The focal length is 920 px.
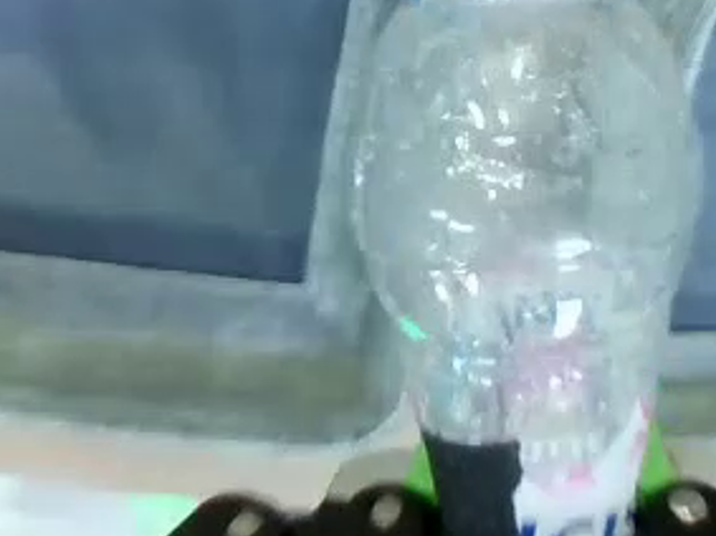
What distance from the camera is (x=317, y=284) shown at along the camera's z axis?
400mm

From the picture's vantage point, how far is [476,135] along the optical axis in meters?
0.10

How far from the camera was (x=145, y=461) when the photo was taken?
0.45 metres

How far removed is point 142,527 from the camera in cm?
63.7

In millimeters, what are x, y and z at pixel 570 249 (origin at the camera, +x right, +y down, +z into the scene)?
(22, -2, 94)

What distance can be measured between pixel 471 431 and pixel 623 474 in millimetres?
20

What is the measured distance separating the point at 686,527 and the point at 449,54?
6.3 centimetres

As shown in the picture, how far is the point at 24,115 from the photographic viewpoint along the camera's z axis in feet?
1.20

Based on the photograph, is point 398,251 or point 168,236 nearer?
point 398,251

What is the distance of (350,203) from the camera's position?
0.39m

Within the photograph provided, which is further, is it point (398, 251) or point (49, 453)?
point (49, 453)

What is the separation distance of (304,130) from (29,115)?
117 mm

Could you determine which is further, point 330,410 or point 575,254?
point 330,410

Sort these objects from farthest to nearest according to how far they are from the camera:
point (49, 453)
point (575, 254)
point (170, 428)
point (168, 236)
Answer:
point (49, 453), point (168, 236), point (170, 428), point (575, 254)

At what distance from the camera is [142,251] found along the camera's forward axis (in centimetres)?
39.6

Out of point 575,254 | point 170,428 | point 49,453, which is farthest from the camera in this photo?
point 49,453

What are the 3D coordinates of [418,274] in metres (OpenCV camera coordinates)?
(0.006, 0.001, 0.099)

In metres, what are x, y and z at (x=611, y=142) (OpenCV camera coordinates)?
(0.027, -0.013, 0.094)

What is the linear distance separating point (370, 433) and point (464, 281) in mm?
262

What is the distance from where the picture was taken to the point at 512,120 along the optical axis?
9.4 cm

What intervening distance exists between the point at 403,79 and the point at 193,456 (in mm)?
382

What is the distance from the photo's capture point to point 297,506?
1.525 ft

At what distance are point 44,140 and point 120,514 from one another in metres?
0.35
